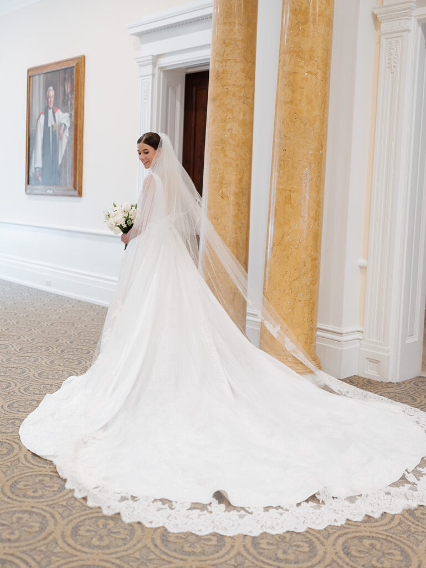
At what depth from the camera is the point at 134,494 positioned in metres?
2.65

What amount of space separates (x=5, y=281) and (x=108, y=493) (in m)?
7.87

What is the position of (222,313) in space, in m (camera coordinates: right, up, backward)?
(0.06, -0.19, -3.84)

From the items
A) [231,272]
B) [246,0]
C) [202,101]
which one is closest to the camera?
[231,272]

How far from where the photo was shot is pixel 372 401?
398 cm

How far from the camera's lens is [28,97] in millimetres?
9172

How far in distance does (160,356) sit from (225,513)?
1.24 meters

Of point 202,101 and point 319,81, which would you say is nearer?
point 319,81

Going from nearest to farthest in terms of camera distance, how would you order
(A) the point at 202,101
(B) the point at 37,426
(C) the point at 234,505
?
(C) the point at 234,505 → (B) the point at 37,426 → (A) the point at 202,101

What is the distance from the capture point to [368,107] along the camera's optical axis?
16.0 feet

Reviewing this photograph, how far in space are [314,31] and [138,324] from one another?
8.18 feet

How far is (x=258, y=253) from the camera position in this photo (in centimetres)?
546

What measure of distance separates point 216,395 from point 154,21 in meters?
5.04

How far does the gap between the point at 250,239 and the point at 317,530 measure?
3401 mm

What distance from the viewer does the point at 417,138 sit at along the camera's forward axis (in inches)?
189

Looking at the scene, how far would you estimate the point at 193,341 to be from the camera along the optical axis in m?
3.67

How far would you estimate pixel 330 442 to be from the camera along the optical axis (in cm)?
315

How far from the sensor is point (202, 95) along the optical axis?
283 inches

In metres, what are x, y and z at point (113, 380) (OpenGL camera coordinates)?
(-0.60, -0.58, -3.60)

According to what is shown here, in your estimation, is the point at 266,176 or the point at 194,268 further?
the point at 266,176

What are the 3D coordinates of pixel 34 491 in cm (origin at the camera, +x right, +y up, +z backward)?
(-82, -94, -274)

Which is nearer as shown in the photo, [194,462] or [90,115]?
[194,462]

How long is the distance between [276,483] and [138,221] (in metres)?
2.04
